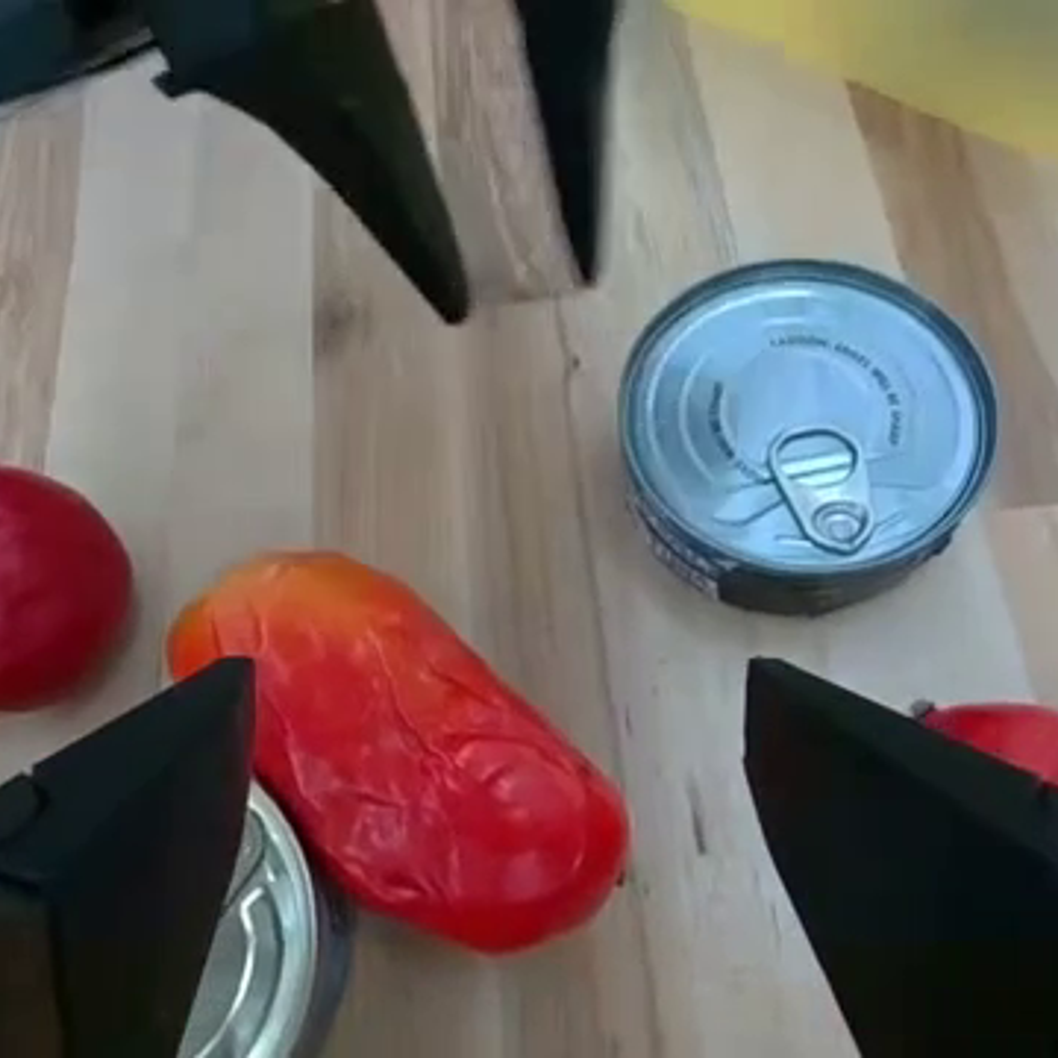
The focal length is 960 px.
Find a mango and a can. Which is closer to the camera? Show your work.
Mango: pixel (395, 747), depth ~ 19.4 cm
Can: pixel (803, 427), depth ~ 22.5 cm
Comparison: 19.4 < 22.5
Closer: mango
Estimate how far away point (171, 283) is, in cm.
32.0
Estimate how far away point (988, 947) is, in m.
0.07
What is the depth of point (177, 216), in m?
0.33
